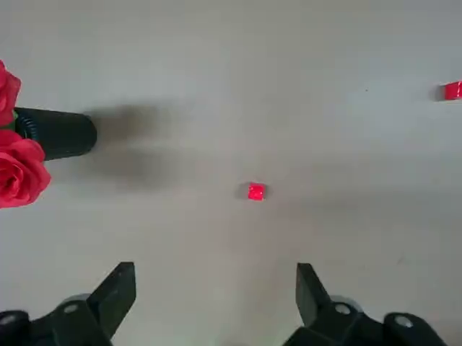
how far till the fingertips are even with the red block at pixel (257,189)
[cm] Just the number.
44.4
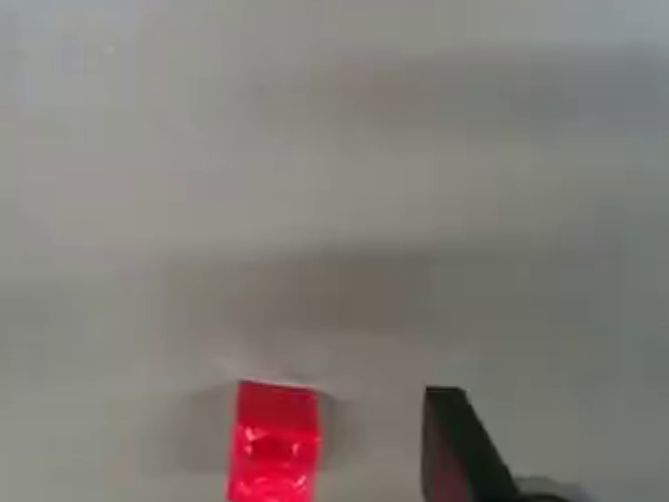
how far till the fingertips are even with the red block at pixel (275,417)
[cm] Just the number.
11.7
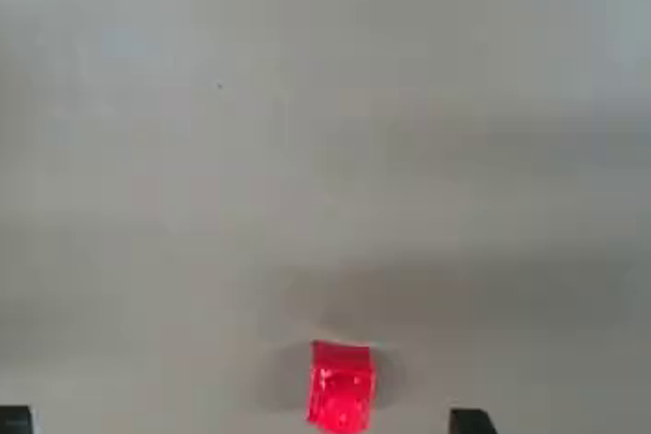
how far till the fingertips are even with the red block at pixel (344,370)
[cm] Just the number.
19.9
